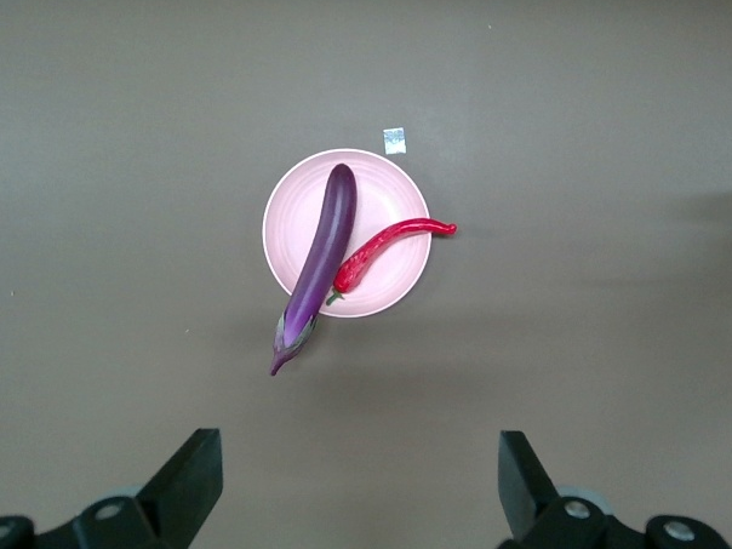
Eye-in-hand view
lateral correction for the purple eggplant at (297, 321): Left.
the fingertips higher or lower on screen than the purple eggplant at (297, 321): Lower.
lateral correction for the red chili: Left.
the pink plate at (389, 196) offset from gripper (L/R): Right by 7 mm.
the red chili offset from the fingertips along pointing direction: 383 mm.
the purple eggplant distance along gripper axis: 349 mm.
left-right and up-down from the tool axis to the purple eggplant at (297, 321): Left by 93 mm / down by 32 mm.
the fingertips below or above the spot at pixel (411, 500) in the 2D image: Above.
